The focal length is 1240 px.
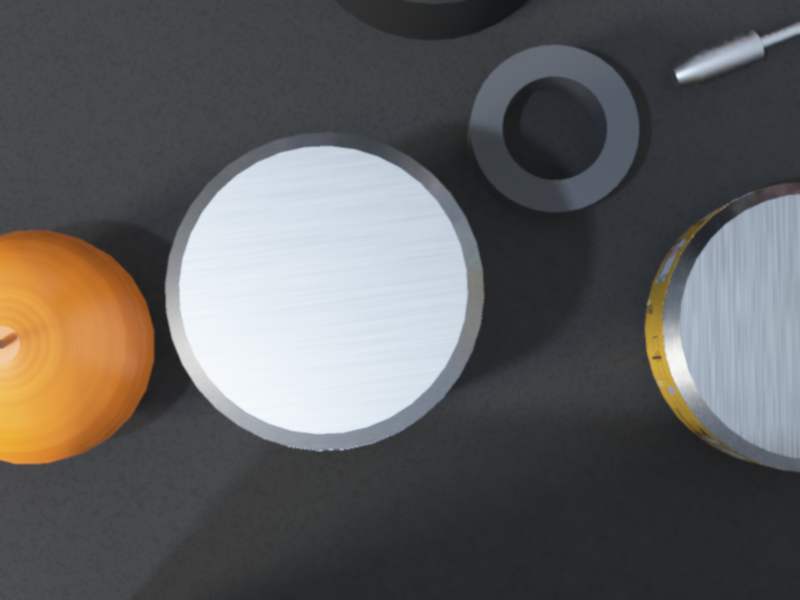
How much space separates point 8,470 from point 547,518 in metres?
0.17

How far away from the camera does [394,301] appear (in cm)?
28.4

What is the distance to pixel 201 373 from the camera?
0.28 meters

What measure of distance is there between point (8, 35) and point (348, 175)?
17.1cm

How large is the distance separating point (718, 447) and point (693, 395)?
29 millimetres

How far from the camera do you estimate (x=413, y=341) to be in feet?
0.93

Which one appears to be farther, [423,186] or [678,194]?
[678,194]

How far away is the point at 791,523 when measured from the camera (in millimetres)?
390

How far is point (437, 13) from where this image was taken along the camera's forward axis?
1.212 feet

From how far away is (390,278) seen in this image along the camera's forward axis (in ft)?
0.93

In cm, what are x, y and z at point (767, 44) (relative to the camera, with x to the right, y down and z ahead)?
(11.6, -8.1, 39.2)

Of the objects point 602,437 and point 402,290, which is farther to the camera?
point 602,437

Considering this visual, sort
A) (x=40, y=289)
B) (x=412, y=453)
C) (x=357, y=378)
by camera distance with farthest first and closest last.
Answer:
(x=412, y=453) > (x=40, y=289) > (x=357, y=378)

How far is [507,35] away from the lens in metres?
0.40

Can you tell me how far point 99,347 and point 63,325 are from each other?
0.038 feet

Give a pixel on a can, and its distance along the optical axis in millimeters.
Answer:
(324,291), 284 millimeters

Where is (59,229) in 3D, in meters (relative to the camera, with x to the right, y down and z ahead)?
(-0.108, -0.022, 0.396)

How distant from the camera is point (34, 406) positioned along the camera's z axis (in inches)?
13.16
